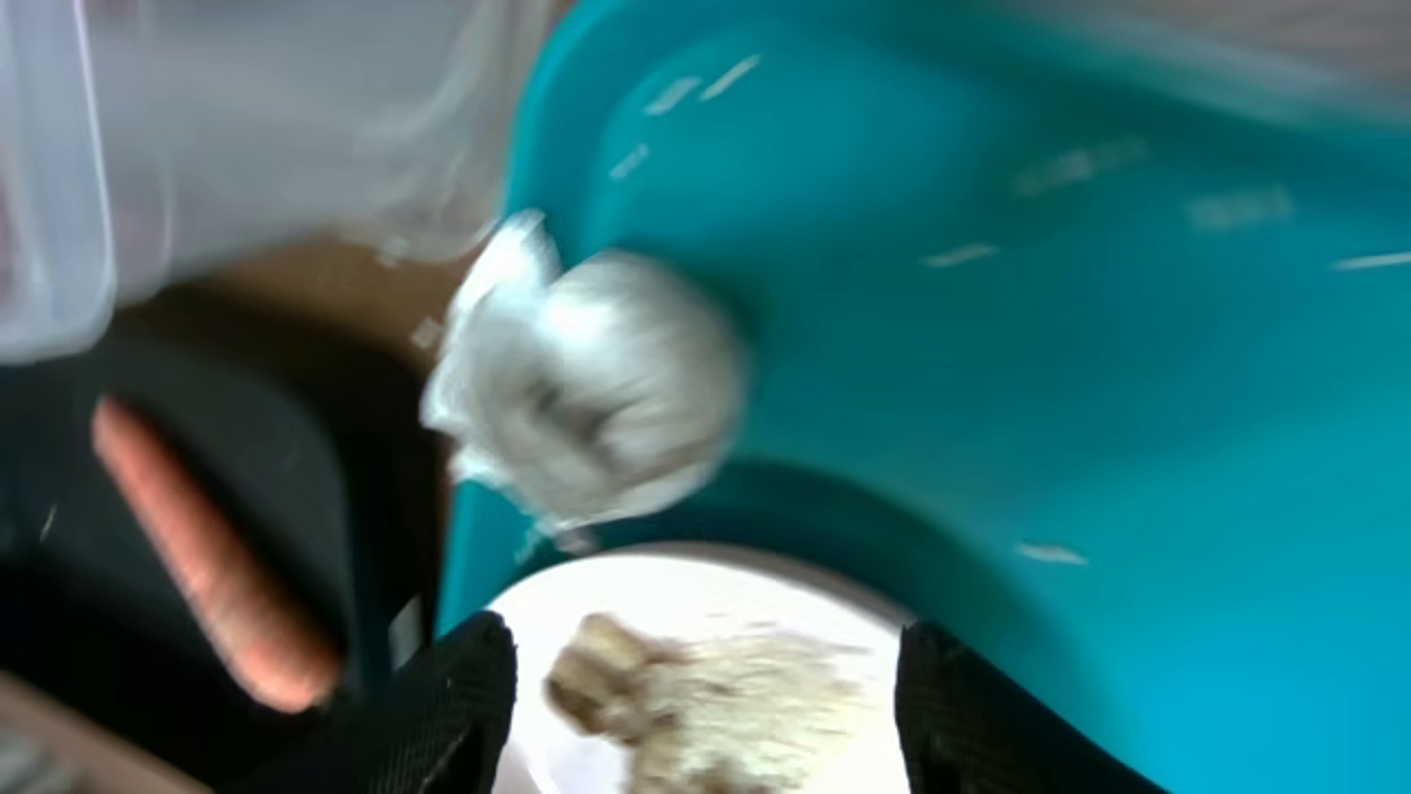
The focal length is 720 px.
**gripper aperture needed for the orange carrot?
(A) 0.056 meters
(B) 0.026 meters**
(B)

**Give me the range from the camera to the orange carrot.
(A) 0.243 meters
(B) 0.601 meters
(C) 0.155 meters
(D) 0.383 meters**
(A)

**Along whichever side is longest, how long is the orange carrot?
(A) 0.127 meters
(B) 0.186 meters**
(A)

